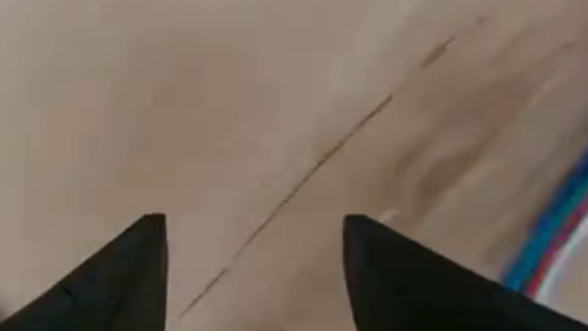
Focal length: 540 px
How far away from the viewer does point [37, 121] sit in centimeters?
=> 13.9 cm.
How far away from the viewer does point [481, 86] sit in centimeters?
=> 16.7 cm.
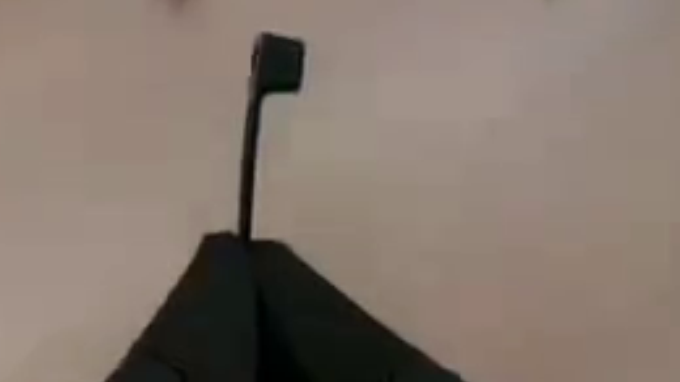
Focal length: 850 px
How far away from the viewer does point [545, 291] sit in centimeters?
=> 16.6 cm.
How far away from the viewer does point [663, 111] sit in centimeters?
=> 17.0 cm.
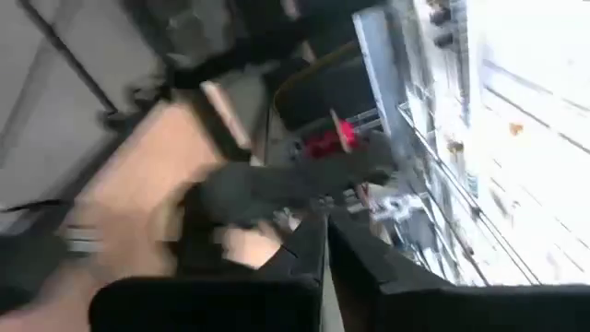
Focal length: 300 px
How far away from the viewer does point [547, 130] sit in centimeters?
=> 290.7 cm.
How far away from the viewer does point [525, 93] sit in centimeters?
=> 305.3 cm.
